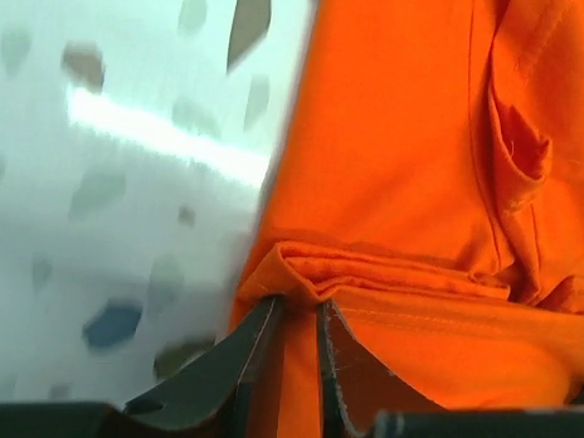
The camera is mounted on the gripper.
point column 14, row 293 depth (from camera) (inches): 4.8
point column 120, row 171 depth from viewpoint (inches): 5.0
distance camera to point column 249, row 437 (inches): 3.1
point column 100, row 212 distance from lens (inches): 5.0
